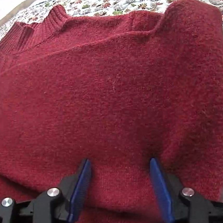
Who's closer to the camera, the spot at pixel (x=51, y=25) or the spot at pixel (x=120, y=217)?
the spot at pixel (x=120, y=217)

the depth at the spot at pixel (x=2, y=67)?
8.3 inches

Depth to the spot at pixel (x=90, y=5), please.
8.2 inches

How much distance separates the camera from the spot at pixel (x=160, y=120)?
4.4 inches

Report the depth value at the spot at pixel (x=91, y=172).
4.4 inches

